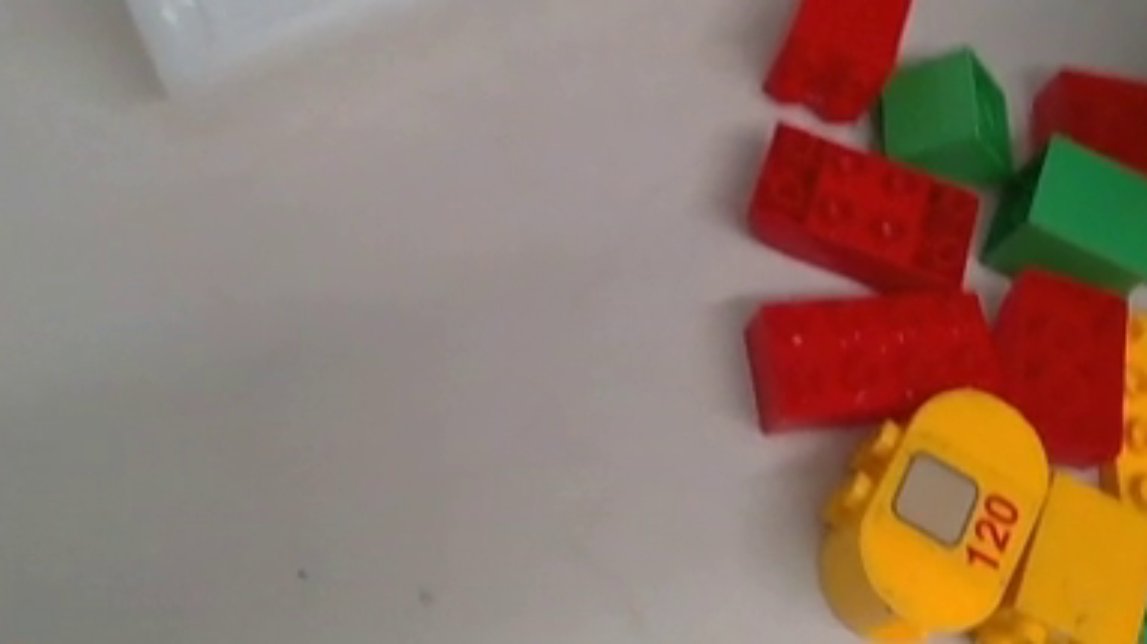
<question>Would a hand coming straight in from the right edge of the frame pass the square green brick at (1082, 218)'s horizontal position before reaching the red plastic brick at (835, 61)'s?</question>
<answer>yes</answer>
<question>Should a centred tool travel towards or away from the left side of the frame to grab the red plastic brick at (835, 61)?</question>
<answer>away from</answer>
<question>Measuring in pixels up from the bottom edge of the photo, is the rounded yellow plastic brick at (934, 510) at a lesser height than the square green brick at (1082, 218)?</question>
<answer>yes</answer>
